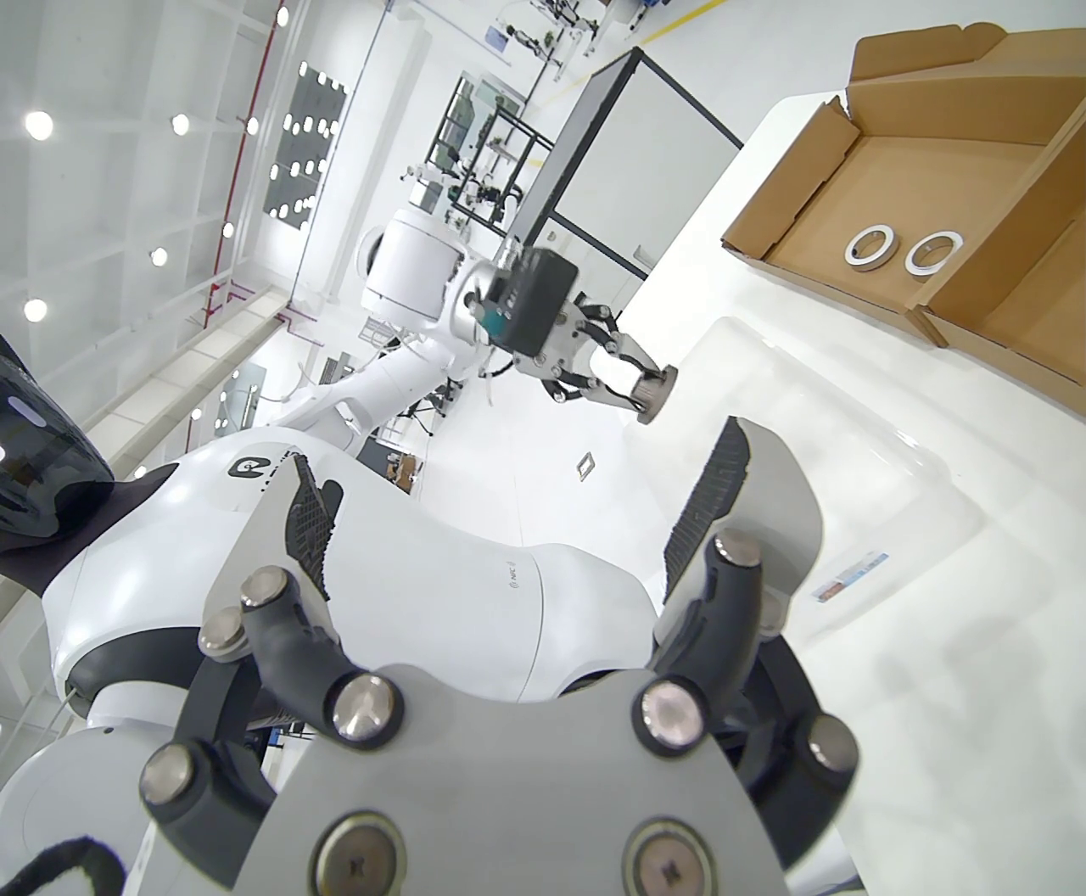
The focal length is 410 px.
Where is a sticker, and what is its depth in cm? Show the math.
Position in the image: (858, 570)
Opposite edges: (816, 599), (883, 552)
Size in pixels = √((883 − 816)² + (599 − 552)²) = 82 px
Physical size ≈ 7.0 cm
Distance = focal length × physical size / size in pixels = 410 × 7.0 / 82 = 35.0 cm
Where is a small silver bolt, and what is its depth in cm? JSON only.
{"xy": [167, 773], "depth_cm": 5.7}
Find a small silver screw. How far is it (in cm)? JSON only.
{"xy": [367, 698], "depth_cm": 5.5}
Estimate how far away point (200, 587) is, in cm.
30.8
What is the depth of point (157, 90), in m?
3.103
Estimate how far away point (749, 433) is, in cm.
8.8
